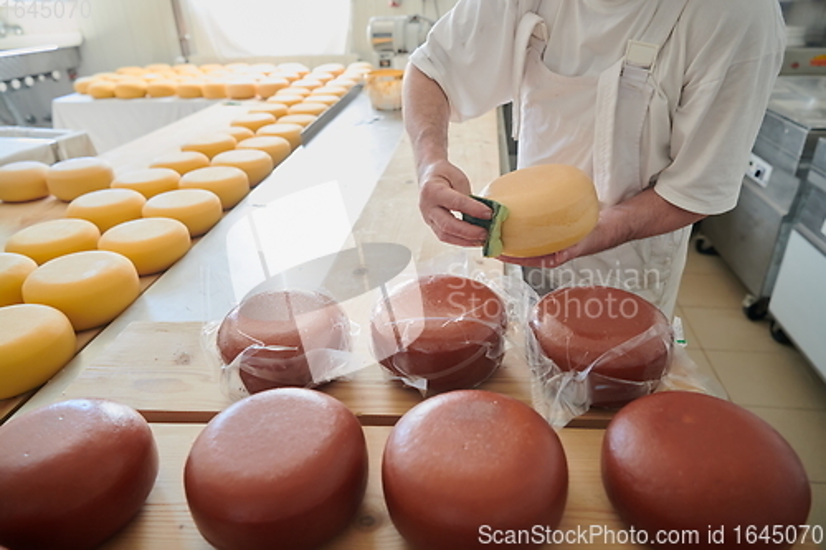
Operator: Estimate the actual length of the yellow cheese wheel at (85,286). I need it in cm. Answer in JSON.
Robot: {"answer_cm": 22.0}
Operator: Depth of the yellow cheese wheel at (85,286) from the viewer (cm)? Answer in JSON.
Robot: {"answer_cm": 120.7}
